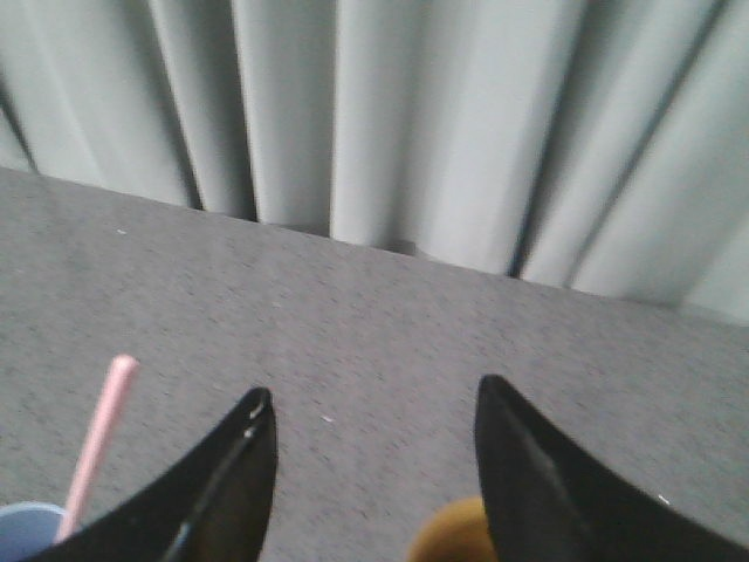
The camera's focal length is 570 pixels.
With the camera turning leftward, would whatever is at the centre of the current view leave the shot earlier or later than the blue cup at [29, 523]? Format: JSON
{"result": "earlier"}
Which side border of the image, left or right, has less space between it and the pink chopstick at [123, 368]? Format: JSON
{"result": "left"}
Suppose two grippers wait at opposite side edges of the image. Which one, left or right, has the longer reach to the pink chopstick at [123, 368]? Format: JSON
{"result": "right"}
